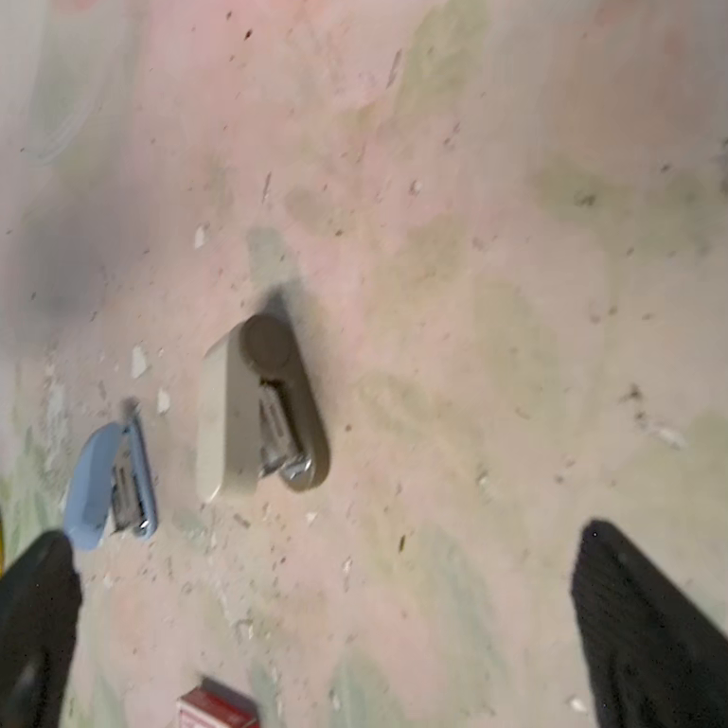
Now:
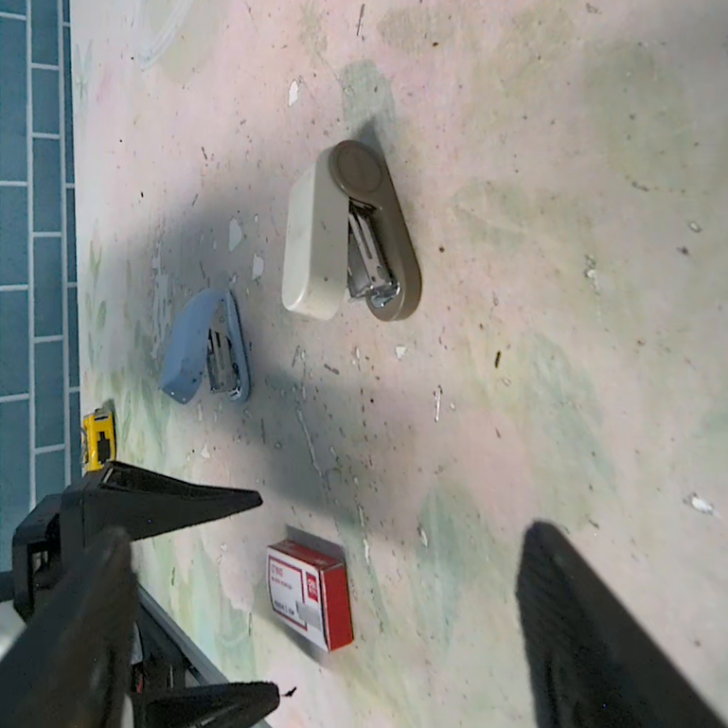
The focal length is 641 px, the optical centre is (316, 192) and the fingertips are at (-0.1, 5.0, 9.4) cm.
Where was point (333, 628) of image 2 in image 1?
out of view
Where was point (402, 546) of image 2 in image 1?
[315, 708]
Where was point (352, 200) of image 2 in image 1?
[263, 376]
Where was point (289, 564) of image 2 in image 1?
[201, 720]
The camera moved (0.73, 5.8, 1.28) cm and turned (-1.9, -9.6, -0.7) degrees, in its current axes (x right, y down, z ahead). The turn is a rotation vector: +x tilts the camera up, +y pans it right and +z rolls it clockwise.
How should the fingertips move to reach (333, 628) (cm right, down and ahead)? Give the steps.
In image 1: out of view, so can't triangulate
Depth by eye ≈ 27.5 cm
Right of the camera ≈ 0.7 cm
Down from the camera ≈ 17.5 cm
Offset = (right, down, depth) - fingertips = (0.7, 17.5, 27.5) - (-0.1, 5.0, 9.4) = (0.8, 12.5, 18.1) cm
Is that point where the fingertips would close? no
